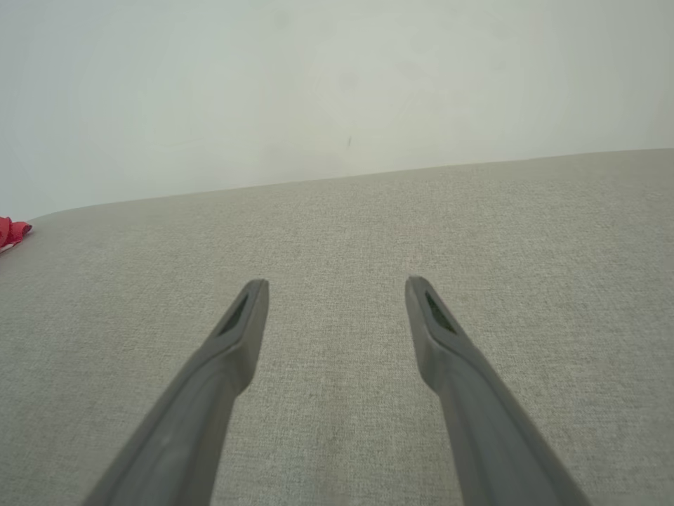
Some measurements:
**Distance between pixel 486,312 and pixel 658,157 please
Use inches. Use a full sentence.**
The distance from pixel 486,312 to pixel 658,157 is 13.5 in.

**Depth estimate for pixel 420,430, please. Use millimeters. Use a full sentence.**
Pixel 420,430 lies at roughly 166 mm from the camera.

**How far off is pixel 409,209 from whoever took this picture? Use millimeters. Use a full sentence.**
Measured from the camera, pixel 409,209 is 335 mm away.

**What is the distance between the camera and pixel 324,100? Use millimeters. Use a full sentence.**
From where the picture was taken, pixel 324,100 is about 580 mm away.

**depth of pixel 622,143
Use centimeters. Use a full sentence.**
The depth of pixel 622,143 is 52.3 cm.

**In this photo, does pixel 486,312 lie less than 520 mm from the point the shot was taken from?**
Yep

